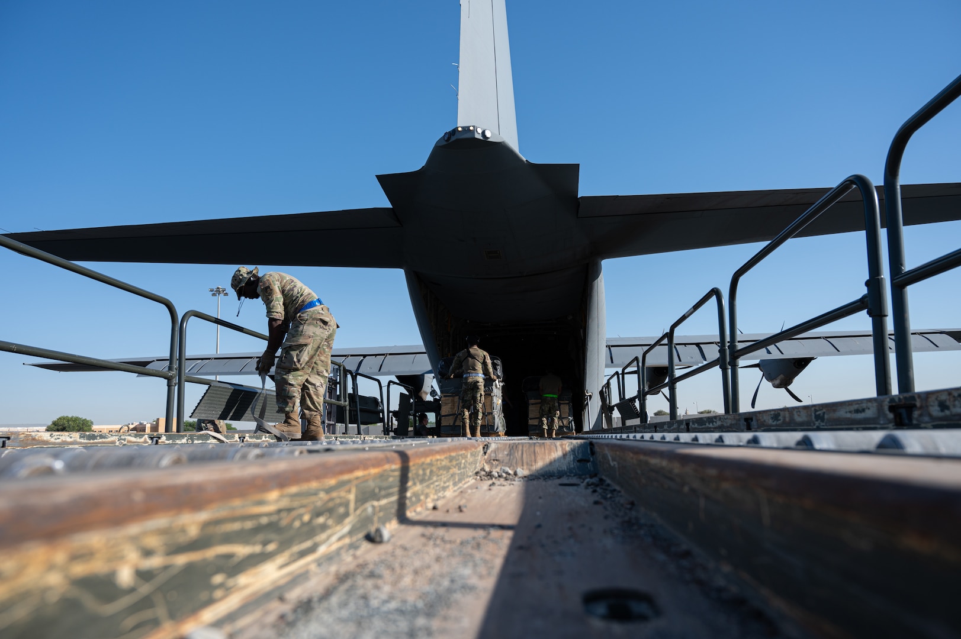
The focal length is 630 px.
The photo places the metal railing at (837,313) at a depth of 3.16 m.
